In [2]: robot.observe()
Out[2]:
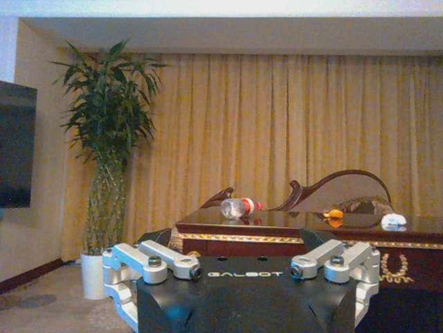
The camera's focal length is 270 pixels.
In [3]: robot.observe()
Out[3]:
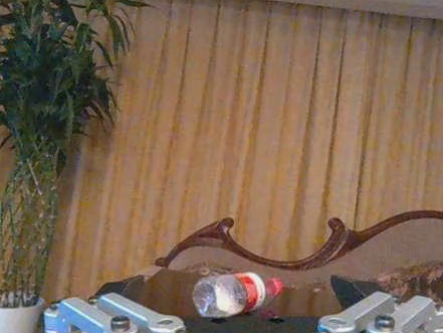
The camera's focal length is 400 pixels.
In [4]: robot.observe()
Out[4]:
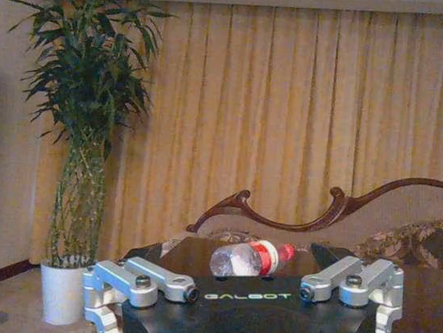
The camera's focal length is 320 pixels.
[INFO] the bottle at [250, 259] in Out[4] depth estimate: 0.5 metres
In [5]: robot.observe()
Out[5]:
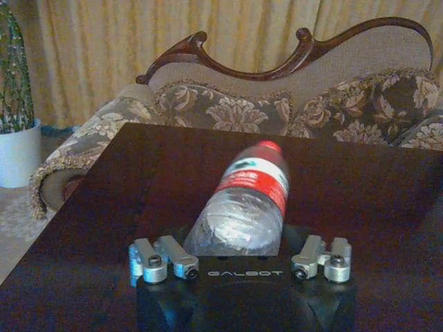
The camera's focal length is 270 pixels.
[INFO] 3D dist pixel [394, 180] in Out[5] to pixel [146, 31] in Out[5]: 1.9 metres
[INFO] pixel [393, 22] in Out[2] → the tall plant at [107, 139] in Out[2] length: 2.5 metres
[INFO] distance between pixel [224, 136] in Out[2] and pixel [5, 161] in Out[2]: 1.9 metres
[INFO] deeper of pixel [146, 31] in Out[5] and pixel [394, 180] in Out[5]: pixel [146, 31] in Out[5]
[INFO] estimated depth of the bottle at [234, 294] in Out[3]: 0.6 metres
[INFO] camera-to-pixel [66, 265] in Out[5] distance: 0.2 metres
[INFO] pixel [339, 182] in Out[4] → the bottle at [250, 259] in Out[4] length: 2.0 metres
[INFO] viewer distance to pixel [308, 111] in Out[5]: 1.4 metres
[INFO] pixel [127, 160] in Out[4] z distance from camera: 2.6 metres
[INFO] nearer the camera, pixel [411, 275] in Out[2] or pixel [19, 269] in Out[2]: pixel [411, 275] in Out[2]
